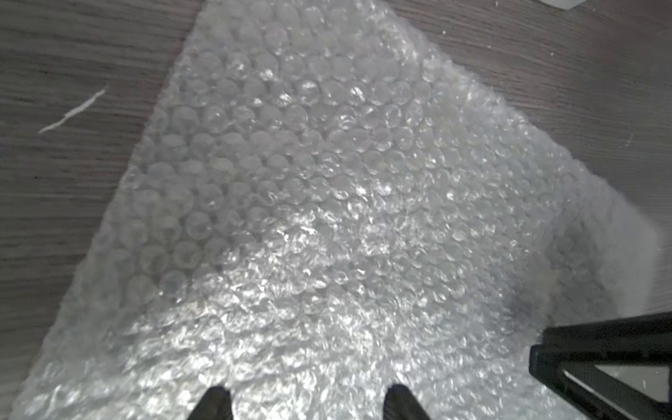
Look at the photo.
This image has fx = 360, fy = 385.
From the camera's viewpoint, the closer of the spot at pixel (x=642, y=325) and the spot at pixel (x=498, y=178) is the spot at pixel (x=642, y=325).
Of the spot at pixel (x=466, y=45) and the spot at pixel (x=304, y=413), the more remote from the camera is the spot at pixel (x=466, y=45).
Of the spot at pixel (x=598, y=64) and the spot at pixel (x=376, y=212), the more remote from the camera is the spot at pixel (x=598, y=64).
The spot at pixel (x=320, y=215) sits 14.8 centimeters from the camera.
